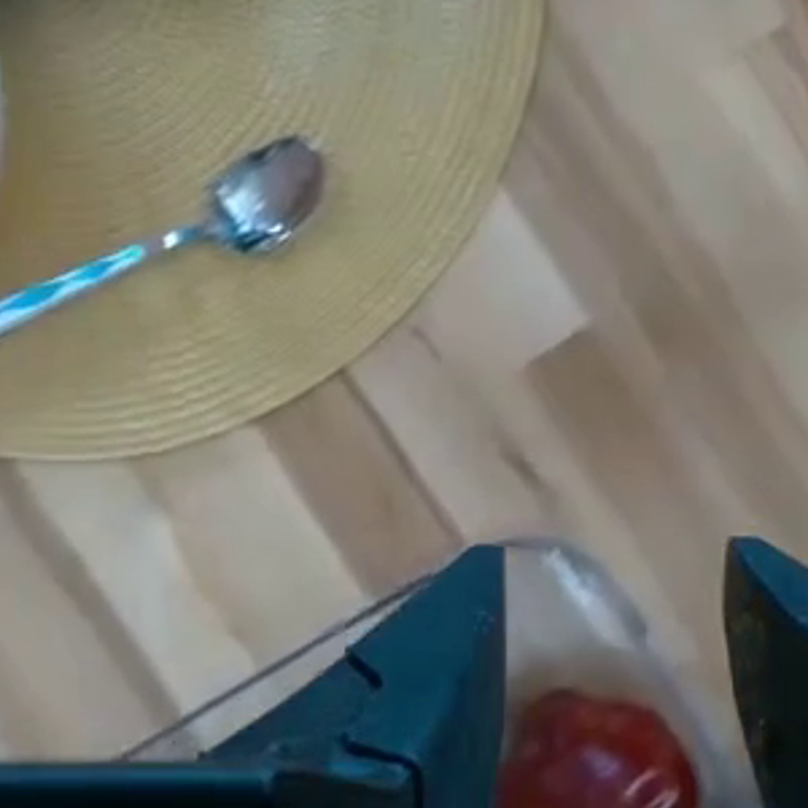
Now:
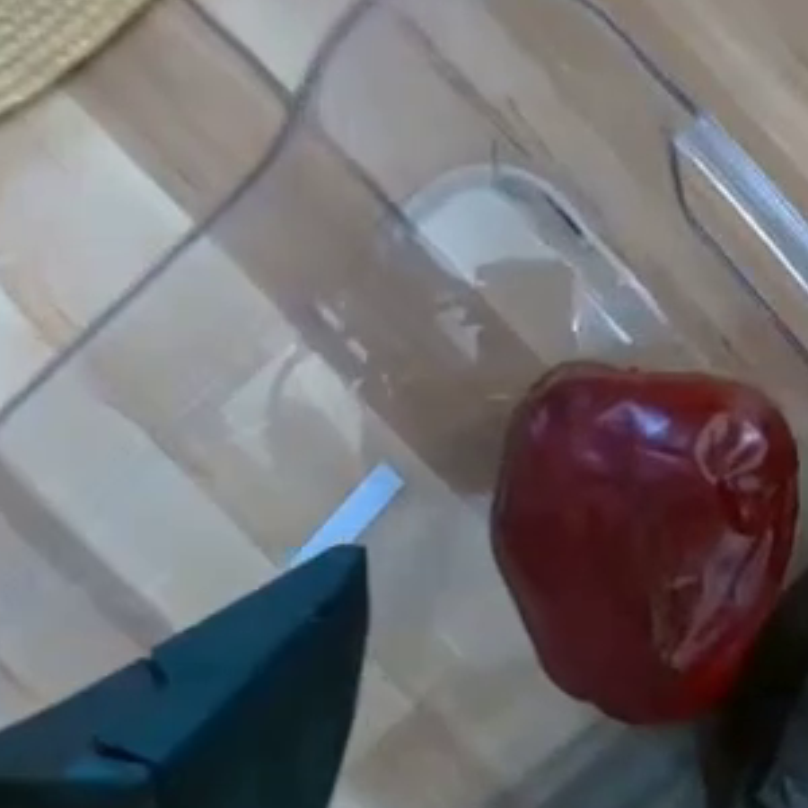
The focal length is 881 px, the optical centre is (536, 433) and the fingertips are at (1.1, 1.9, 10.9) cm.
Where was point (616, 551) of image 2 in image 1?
out of view
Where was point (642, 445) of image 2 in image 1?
[594, 784]
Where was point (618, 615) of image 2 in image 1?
out of view
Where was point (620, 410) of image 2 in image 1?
[585, 756]
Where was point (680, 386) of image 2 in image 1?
[626, 746]
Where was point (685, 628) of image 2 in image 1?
out of view
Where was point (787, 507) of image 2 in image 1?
out of view
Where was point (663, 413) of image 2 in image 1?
[613, 762]
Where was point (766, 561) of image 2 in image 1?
out of view
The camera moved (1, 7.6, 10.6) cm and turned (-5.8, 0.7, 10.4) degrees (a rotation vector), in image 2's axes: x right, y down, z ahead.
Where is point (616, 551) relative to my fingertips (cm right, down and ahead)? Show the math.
In image 1: out of view, so can't triangulate
Estimated depth ≈ 18.5 cm
Right of the camera = (x − centre x) × depth / focal length = (616 − 536) × 18.5 / 881 = 1.7 cm
Down from the camera = (y − centre y) × depth / focal length = (551 − 433) × 18.5 / 881 = 2.5 cm
From the fingertips = (right, down, depth) − fingertips = (1.7, 2.5, 18.5) − (1.1, 1.9, 10.9) = (0.6, 0.6, 7.6) cm
Would the fingertips close on that exact spot? no
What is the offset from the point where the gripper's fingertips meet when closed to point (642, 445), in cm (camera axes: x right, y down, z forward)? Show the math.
In image 1: (594, 784)
Lens distortion: small
With the camera's turn undone = (594, 784) rotated by (5.8, -0.7, -10.4) degrees = (634, 670)
Disparity in y = 670 − 445 = 225 px
Pixels from centre = 670 − 433 = 237 px
Depth = (focal length × move down − pixels from centre × move ahead) / disparity = (881 × 7.6 − 237 × 10.6) / 225 = (6695.6 − 2512.2) / 225 = 4183.4 / 225 = 18.6 cm
Right of the camera = (x − centre x) × depth / focal length = (642 − 536) × 18.6 / 881 = 2.2 cm
Down from the camera = (y − centre y) × depth / focal length = (445 − 433) × 18.6 / 881 = 0.3 cm
From the fingertips = (right, down, depth) − fingertips = (2.2, 0.3, 18.6) − (1.1, 1.9, 10.9) = (1.1, -1.6, 7.7) cm
Would the fingertips close on that exact spot? no
